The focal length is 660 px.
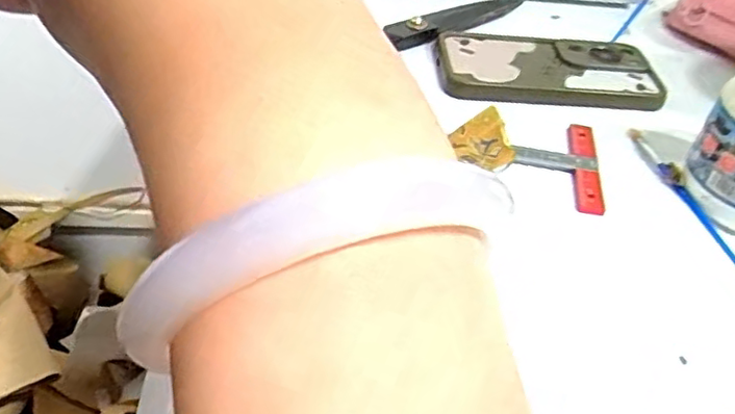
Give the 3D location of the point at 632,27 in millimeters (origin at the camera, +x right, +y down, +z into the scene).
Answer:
(231, -157, 579)

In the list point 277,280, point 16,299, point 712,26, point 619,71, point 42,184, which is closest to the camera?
point 277,280

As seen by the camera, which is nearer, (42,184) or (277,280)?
(277,280)

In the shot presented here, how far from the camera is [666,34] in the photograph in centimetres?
57.6

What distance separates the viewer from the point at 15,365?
638 mm

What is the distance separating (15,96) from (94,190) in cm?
13.6

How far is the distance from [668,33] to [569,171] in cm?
25.0

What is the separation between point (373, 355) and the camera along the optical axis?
0.368 ft

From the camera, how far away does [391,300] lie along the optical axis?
11.4 cm

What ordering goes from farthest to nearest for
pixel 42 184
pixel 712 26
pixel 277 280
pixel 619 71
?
pixel 42 184 > pixel 712 26 > pixel 619 71 > pixel 277 280

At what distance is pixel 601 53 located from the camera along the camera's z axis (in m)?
0.496

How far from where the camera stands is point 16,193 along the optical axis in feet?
2.562

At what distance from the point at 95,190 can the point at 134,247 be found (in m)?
0.089

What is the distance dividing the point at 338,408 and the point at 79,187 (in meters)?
0.762

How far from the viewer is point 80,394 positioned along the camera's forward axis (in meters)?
0.738

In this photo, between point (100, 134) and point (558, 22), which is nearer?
point (558, 22)

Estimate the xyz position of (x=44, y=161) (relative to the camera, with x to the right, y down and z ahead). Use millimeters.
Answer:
(-375, -53, 769)

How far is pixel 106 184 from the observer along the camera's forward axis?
790mm

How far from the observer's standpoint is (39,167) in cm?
77.2

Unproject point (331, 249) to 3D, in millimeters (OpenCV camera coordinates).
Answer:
(-6, 7, 111)

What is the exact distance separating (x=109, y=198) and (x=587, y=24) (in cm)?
56.7

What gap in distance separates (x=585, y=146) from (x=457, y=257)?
0.352 metres

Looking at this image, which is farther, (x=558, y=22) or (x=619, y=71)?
(x=558, y=22)
